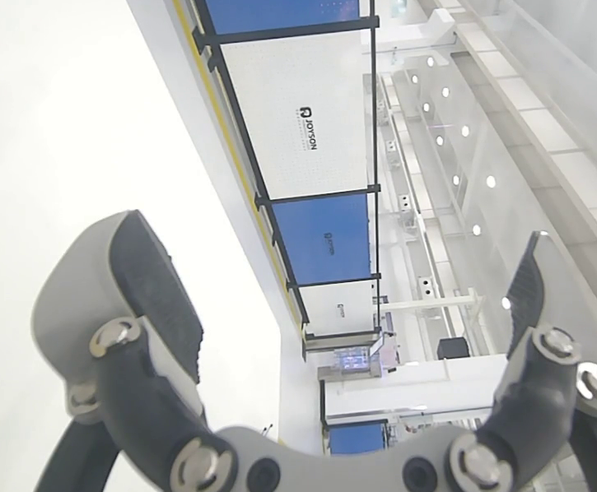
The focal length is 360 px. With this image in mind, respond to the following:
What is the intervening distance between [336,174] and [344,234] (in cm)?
47.8

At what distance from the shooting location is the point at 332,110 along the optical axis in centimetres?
177.2

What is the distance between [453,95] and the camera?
5037mm

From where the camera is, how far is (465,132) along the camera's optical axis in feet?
16.25

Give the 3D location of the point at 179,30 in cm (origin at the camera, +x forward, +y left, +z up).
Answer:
(176.8, 59.2, 109.9)

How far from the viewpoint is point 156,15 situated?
5.101ft

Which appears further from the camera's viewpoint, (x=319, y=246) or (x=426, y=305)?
(x=426, y=305)

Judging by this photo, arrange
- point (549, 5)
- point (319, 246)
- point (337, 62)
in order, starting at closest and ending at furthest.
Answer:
1. point (337, 62)
2. point (319, 246)
3. point (549, 5)

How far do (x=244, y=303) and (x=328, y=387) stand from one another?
119.81 inches

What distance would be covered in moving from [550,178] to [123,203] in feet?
14.80

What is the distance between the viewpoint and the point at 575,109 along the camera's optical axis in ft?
11.37

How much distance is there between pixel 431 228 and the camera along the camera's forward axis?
16.672 ft

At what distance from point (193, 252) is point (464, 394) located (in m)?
3.42

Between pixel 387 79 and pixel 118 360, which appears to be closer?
pixel 118 360

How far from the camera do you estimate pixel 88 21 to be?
0.999 feet

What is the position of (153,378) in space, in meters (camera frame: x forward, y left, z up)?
(0.078, 0.027, -0.024)

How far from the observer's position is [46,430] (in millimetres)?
278

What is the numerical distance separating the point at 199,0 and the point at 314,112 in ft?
2.37

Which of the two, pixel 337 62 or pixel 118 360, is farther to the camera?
pixel 337 62

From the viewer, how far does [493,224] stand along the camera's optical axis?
4.48 meters

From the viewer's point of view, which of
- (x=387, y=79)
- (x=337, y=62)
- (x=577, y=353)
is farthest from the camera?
(x=387, y=79)

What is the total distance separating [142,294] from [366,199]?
83.59 inches

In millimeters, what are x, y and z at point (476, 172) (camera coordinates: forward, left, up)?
(4739, -2488, 1039)
